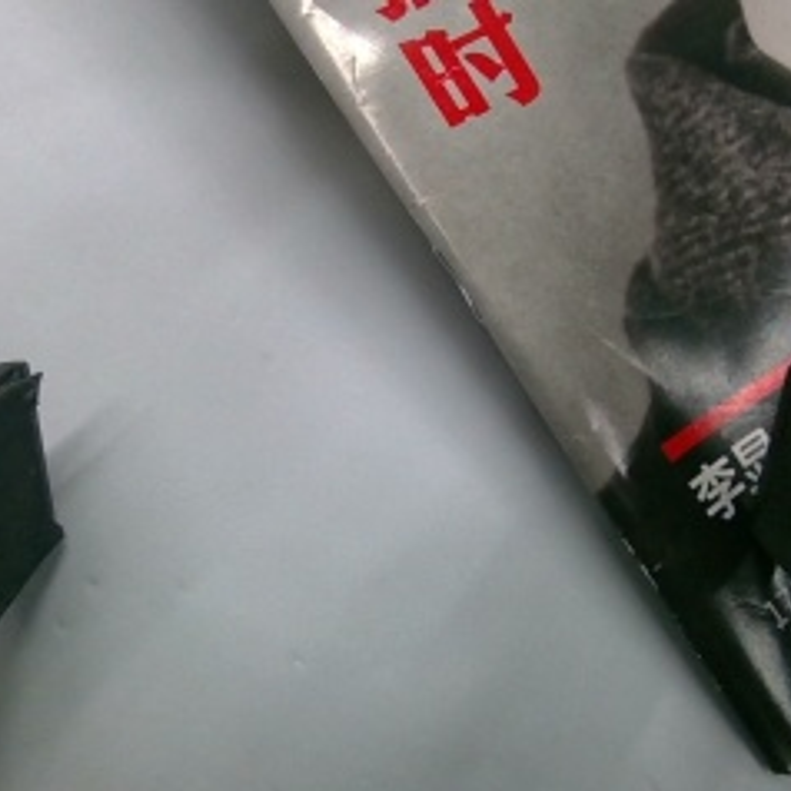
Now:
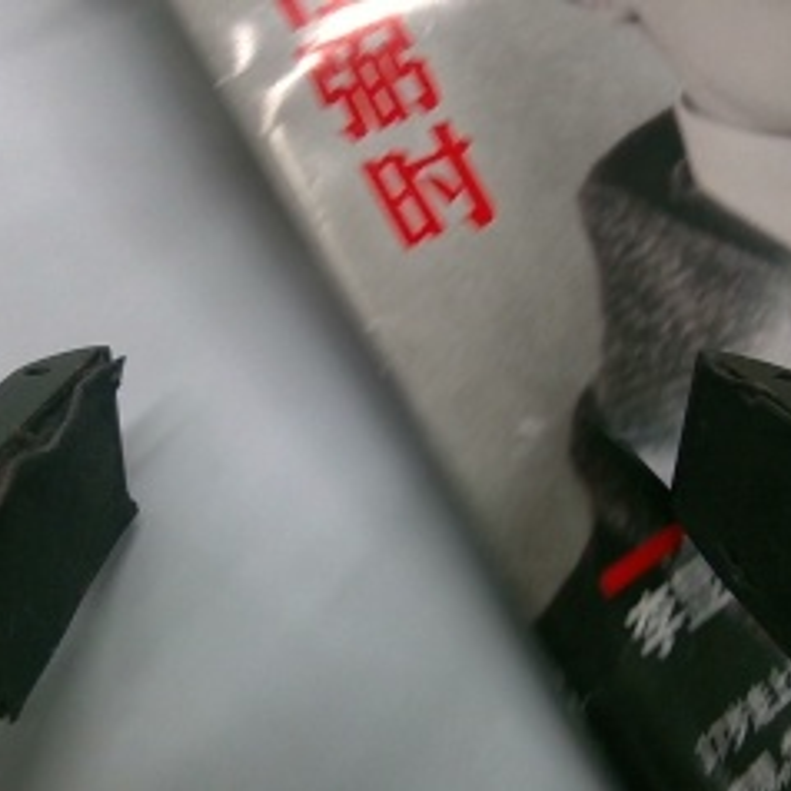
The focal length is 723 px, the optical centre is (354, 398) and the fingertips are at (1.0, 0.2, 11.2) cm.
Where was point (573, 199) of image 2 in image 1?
[621, 70]
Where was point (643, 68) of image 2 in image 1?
out of view
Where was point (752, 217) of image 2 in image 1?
out of view
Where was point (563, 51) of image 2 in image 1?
out of view
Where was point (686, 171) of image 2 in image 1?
[742, 31]
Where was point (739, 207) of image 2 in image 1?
out of view
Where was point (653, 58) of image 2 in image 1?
out of view
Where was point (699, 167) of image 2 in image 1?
[756, 27]
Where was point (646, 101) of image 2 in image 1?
out of view
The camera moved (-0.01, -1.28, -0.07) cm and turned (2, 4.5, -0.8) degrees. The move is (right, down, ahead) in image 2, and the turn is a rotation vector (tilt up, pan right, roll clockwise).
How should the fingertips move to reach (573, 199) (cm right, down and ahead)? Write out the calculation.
In image 1: (621, 70)
Lens distortion: small
With the camera's turn undone = (621, 70) rotated by (-2, -4.5, 0.8) degrees = (559, 111)
Parallax in y = 111 − 199 = -88 px
Pixels from centre = 111 − 398 = -287 px
Depth = (focal length × move down − pixels from centre × move ahead) / parallax = (723 × (-1.28) − (-287) × (-0.07)) / (-88) = (-925.44 − 20.09) / (-88) = -945.53 / (-88) = 10.7 cm
Right of the camera = (x − centre x) × depth / focal length = (573 − 354) × 10.7 / 723 = 3.2 cm
Down from the camera = (y − centre y) × depth / focal length = (199 − 398) × 10.7 / 723 = -2.9 cm
From the fingertips = (right, down, depth) − fingertips = (3.2, -2.9, 10.7) − (1.0, 0.2, 11.2) = (2.2, -3.1, -0.5) cm
Between the fingers? no
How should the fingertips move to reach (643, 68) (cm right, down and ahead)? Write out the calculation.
In image 1: out of view, so can't triangulate
Estimated depth ≈ 12.1 cm
Right of the camera = (x − centre x) × depth / focal length = (643 − 354) × 12.1 / 723 = 4.8 cm
Down from the camera = (y − centre y) × depth / focal length = (68 − 398) × 12.1 / 723 = -5.5 cm
From the fingertips = (right, down, depth) − fingertips = (4.8, -5.5, 12.1) − (1.0, 0.2, 11.2) = (3.8, -5.7, 0.9) cm
Between the fingers? no
